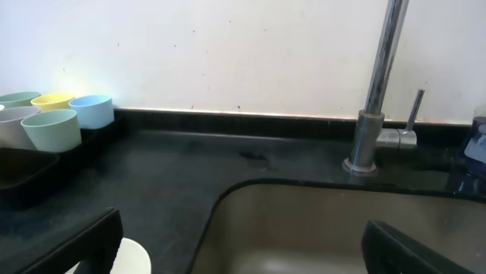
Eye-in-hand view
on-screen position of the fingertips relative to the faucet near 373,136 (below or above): below
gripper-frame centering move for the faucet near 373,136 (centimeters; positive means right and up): (+20.0, -10.2)
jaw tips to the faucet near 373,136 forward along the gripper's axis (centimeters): 27.5
